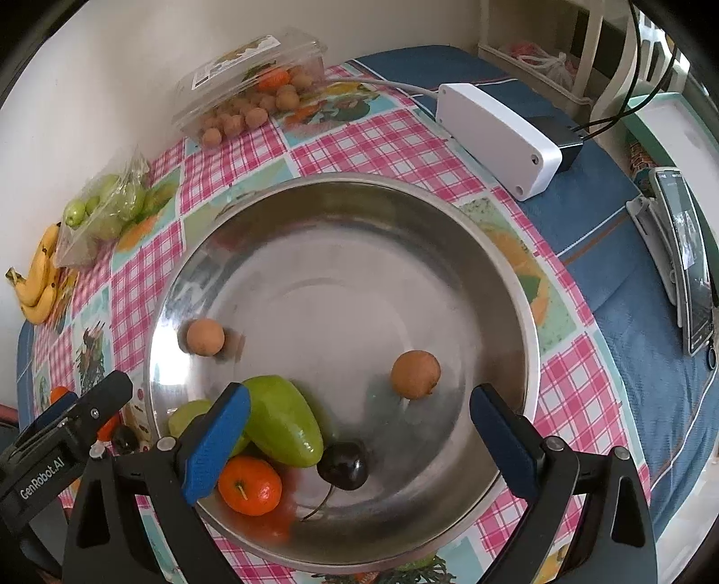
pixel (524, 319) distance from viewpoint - 115 millimetres
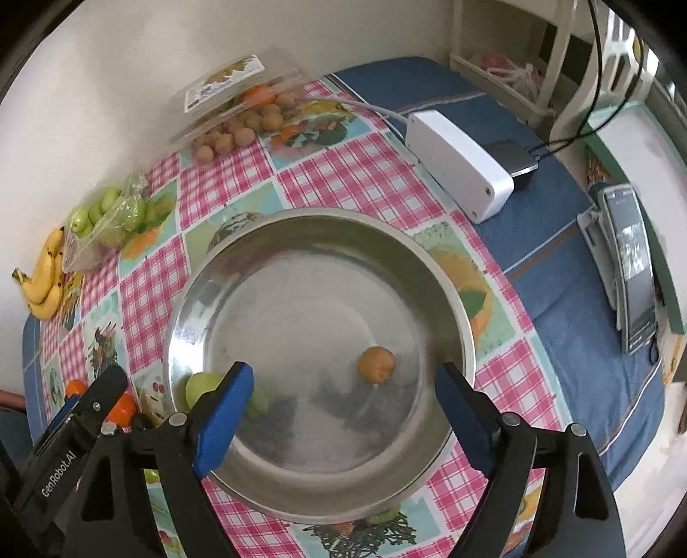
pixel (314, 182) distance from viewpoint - 241 millimetres
